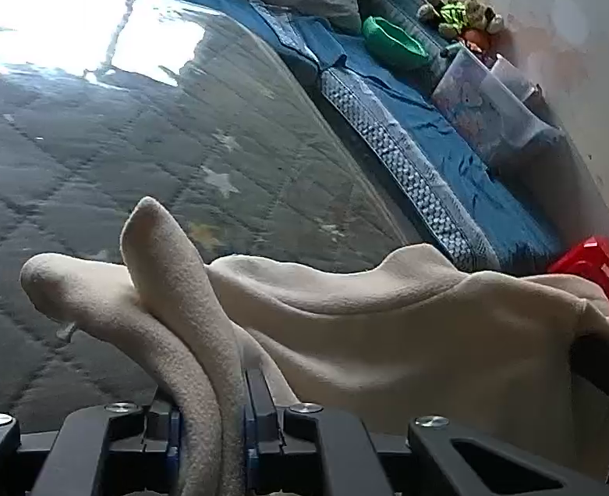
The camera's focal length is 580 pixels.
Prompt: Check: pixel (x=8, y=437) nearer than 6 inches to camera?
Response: Yes

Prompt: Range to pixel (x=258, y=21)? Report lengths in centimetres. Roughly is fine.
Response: The camera is 167 centimetres from pixel (x=258, y=21).

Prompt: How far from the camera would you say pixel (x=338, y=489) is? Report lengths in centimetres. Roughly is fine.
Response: Maybe 8 centimetres.

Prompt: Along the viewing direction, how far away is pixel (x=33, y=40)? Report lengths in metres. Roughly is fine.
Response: Approximately 0.37 metres.

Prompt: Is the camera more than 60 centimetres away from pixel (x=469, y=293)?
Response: No

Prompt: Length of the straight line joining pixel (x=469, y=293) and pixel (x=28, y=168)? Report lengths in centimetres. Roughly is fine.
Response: I'd say 23 centimetres.

